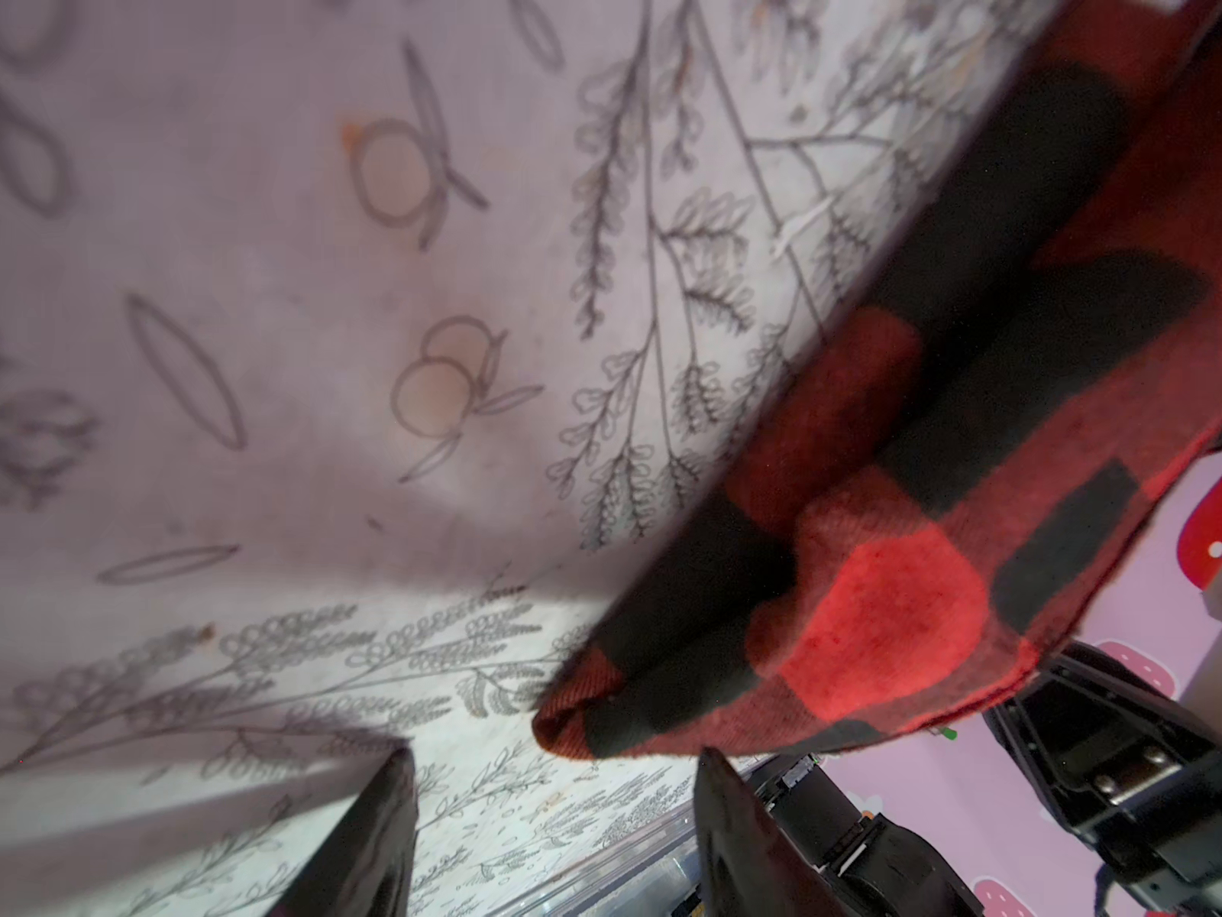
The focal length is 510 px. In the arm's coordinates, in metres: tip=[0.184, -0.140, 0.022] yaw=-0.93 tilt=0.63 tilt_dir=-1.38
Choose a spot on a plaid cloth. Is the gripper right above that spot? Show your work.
Plaid cloth: at (1085, 303)
Spot straight below the gripper: (511, 698)
Offset right in the image ≈ 0.077 m
Offset up in the image ≈ 0.071 m
Image right, in the arm's axes = (cos(yaw), sin(yaw)) = (cos(-0.93), sin(-0.93)) = (0.598, -0.802)
Image up, in the arm's axes = (-sin(yaw), cos(yaw)) = (0.802, 0.598)
Move = offset right × image right + offset up × image up = 0.077 × (0.598, -0.802) + 0.071 × (0.802, 0.598) = (0.103, -0.019) m
Target = tip + move = (0.184, -0.140) + (0.103, -0.019) = (0.287, -0.159) m
Length of the move = √(0.103² + (-0.019)²) = 0.105 m
Lined up (within 0.02 m)? 0.105 ≥ 0.02, so no
